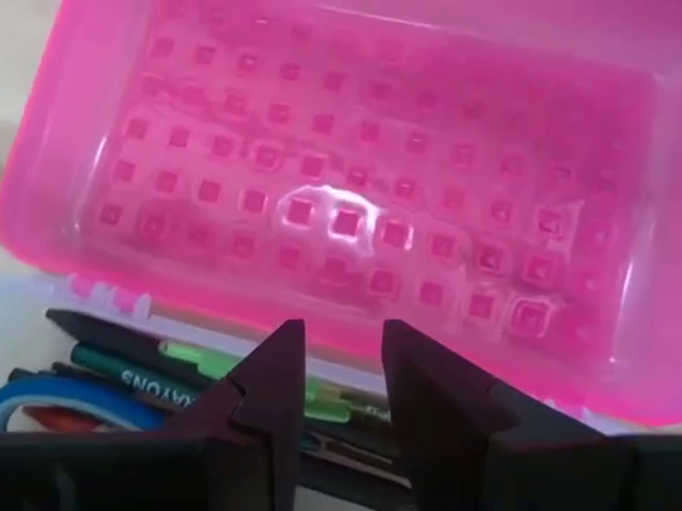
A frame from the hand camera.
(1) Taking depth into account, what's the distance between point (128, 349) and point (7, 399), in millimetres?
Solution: 37
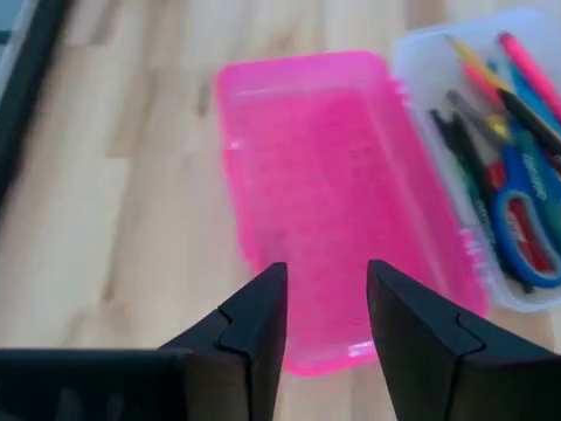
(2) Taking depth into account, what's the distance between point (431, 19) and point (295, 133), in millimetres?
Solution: 175
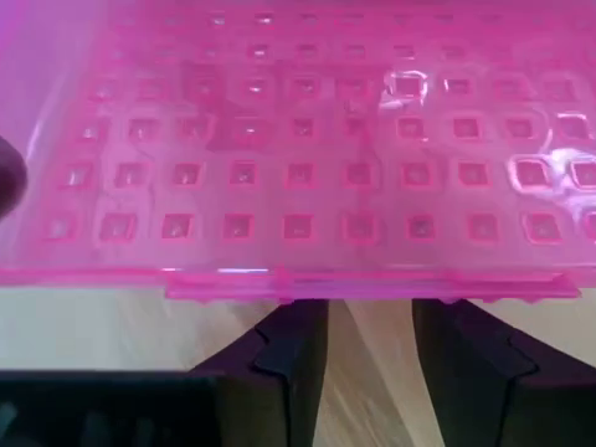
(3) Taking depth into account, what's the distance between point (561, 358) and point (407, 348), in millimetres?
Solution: 95
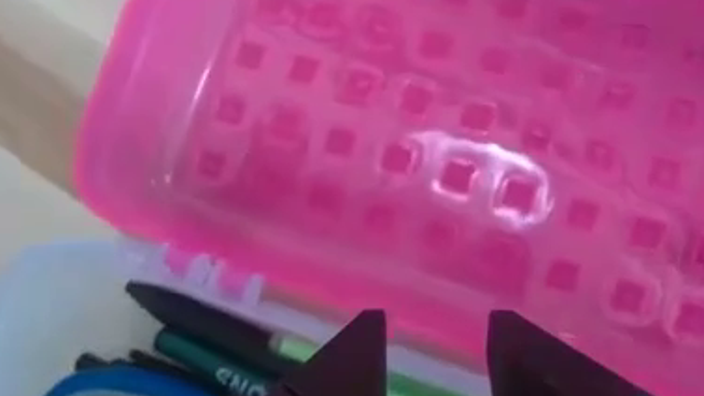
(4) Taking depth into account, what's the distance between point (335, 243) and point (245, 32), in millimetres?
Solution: 68
